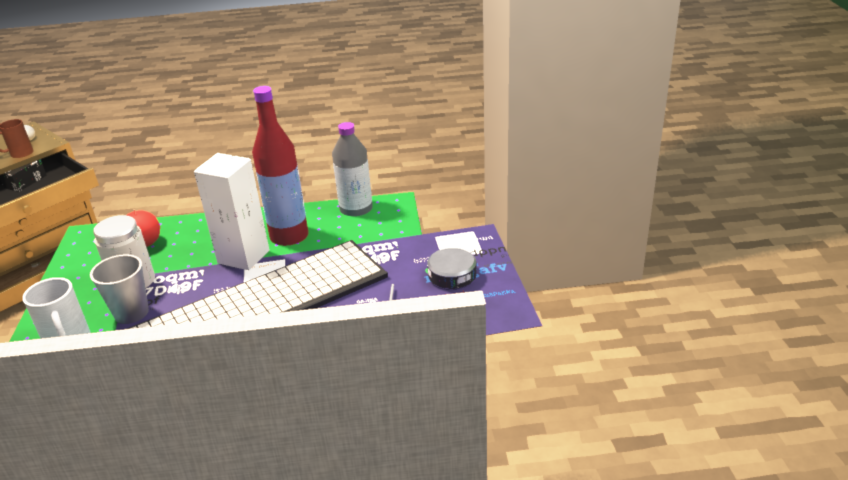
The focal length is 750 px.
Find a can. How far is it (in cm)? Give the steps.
Position in the image: (452, 268)
Edge pixels: (428, 270), (475, 266)
Apparent size = sqrt((475 - 428)^2 + (270 - 266)^2) = 47 px
Physical size: about 8.0 cm
Distance from the camera = focal length * physical size / apparent size = 750 * 8.0 / 47 = 127.7 cm
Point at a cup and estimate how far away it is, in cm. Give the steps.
Position in the image: (125, 292)
Edge pixels: (110, 258), (140, 319)
Apparent size = sqrt((140 - 110)^2 + (319 - 258)^2) = 68 px
Physical size: about 11.5 cm
Distance from the camera = focal length * physical size / apparent size = 750 * 11.5 / 68 = 126.8 cm
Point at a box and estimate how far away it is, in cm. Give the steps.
Position in the image: (232, 210)
Edge pixels: (219, 154), (248, 269)
Apparent size = sqrt((248 - 219)^2 + (269 - 154)^2) = 119 px
Physical size: about 21.3 cm
Distance from the camera = focal length * physical size / apparent size = 750 * 21.3 / 119 = 134.2 cm
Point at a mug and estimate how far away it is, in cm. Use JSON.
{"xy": [57, 312], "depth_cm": 116.6}
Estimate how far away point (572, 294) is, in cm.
255.8
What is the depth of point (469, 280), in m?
1.293
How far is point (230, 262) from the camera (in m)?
1.380
